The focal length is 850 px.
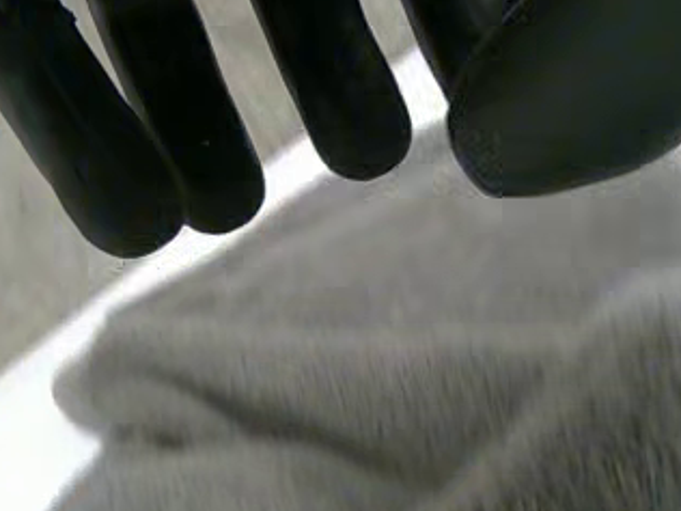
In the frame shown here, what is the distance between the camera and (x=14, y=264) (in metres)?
0.713

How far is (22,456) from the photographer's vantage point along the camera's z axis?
0.550 metres

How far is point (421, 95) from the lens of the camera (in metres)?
0.674

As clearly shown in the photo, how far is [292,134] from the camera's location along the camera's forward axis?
2.594 ft

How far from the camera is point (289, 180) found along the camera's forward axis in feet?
2.304

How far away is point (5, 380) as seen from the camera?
701 millimetres
